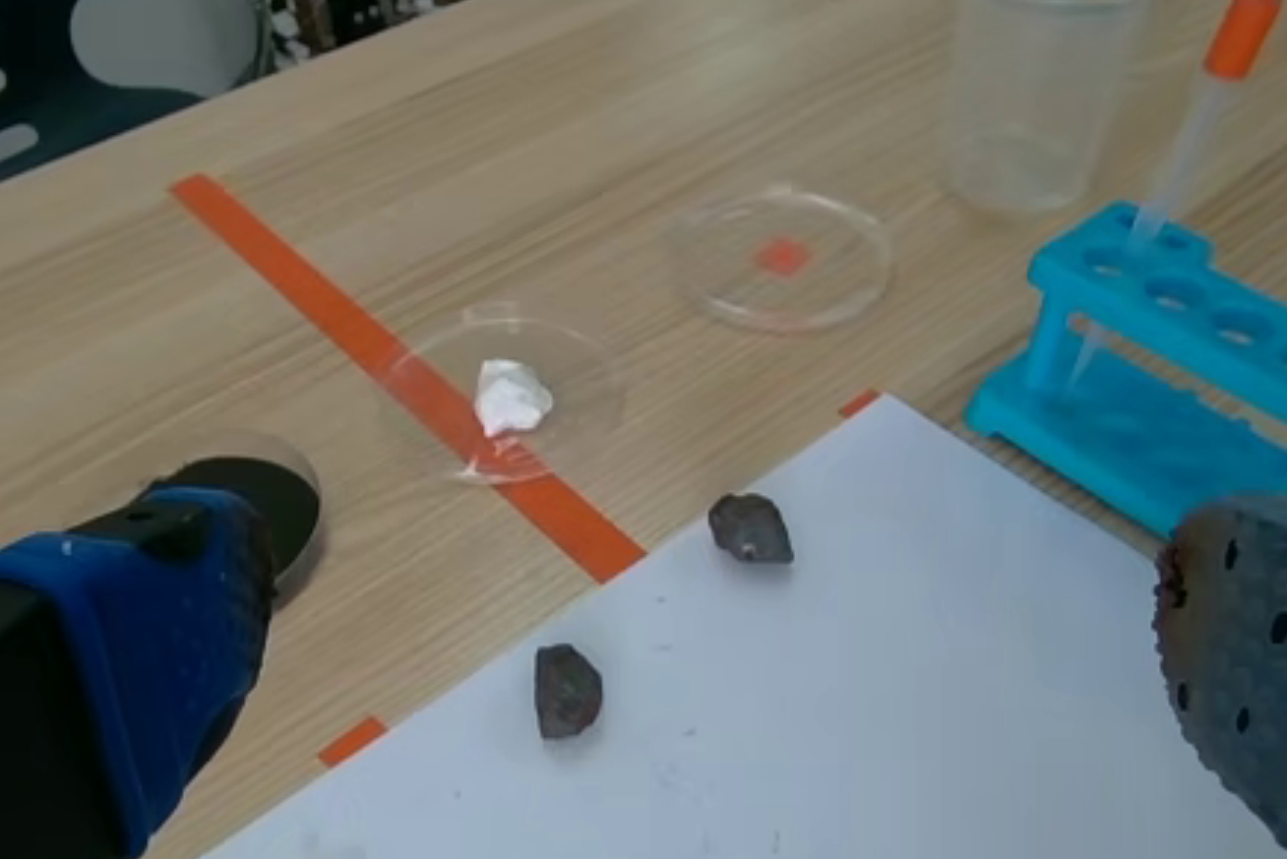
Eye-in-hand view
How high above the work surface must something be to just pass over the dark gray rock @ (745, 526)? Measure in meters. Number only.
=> 0.020
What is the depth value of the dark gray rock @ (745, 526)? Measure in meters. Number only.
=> 0.369
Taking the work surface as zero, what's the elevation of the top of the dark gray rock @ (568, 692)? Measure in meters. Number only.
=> 0.019
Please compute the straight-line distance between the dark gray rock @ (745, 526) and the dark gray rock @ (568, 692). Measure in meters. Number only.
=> 0.082
